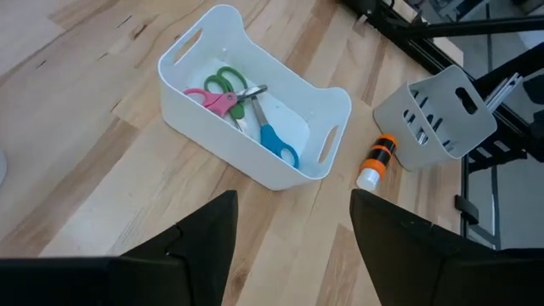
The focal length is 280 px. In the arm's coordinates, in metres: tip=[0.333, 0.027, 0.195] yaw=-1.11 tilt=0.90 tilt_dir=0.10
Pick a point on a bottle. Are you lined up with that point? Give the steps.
Bottle: pixel (372, 167)
Spot straight below the gripper: (202, 259)
Gap right in the picture ≈ 0.220 m
Gap up in the picture ≈ 0.130 m
Picture right, in the arm's axes = (cos(yaw), sin(yaw)) = (cos(-1.11), sin(-1.11)) = (0.445, -0.896)
Picture up, in the arm's axes = (-sin(yaw), cos(yaw)) = (0.896, 0.445)
Move = gap right × picture right + gap up × picture up = 0.220 × (0.445, -0.896) + 0.130 × (0.896, 0.445) = (0.214, -0.139) m
Target = tip + move = (0.333, 0.027) + (0.214, -0.139) = (0.547, -0.112) m
Length of the move = √(0.214² + (-0.139)²) = 0.255 m
Lined up (within 0.02 m)? 0.255 ≥ 0.02, so no
